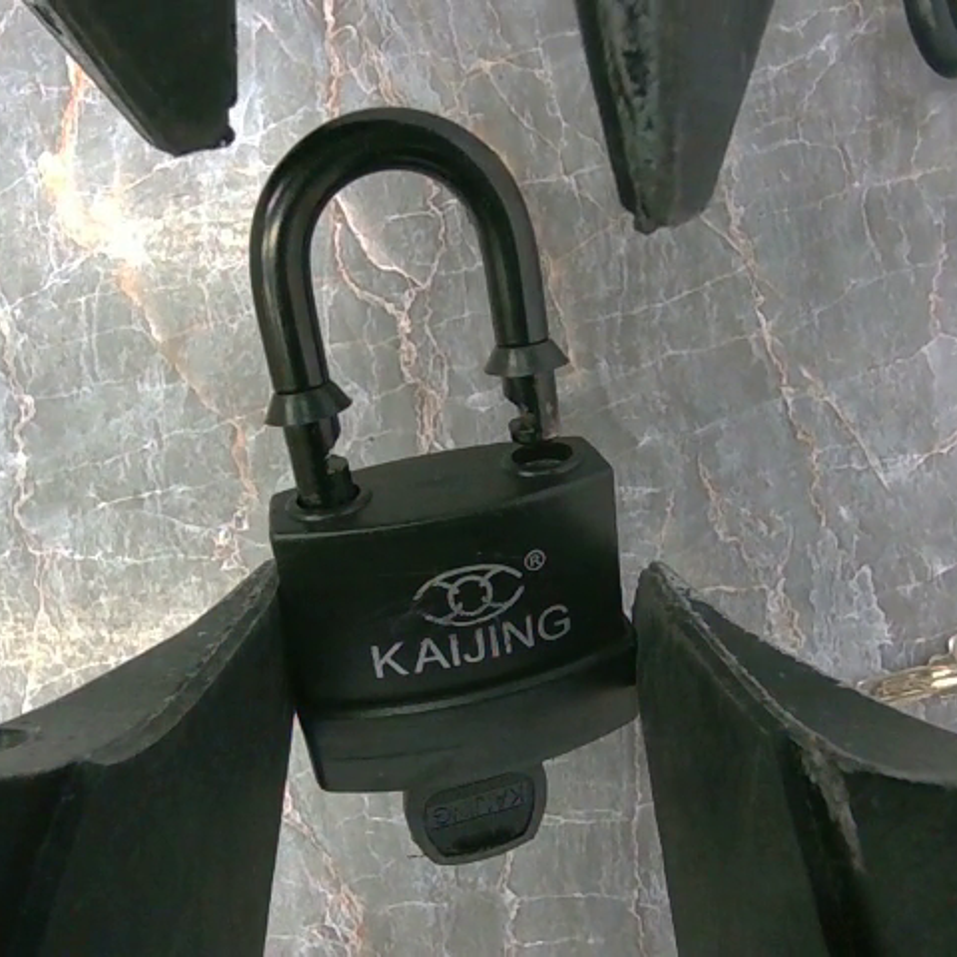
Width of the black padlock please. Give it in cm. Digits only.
5.2
